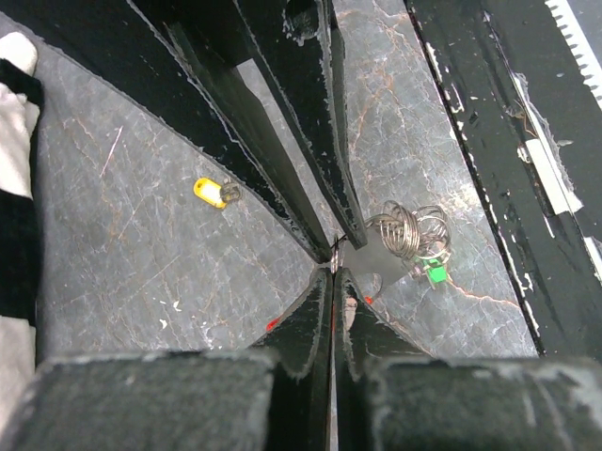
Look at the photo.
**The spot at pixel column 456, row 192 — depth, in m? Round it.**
It's 0.36 meters away.

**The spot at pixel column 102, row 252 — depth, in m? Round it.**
It's 0.51 meters away.

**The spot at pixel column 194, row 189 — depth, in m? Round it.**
It's 0.46 meters away.

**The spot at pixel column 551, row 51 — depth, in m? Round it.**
It's 0.34 meters away.

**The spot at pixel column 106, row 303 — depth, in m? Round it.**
It's 0.49 meters away.

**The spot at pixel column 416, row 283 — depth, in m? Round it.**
It's 0.36 meters away.

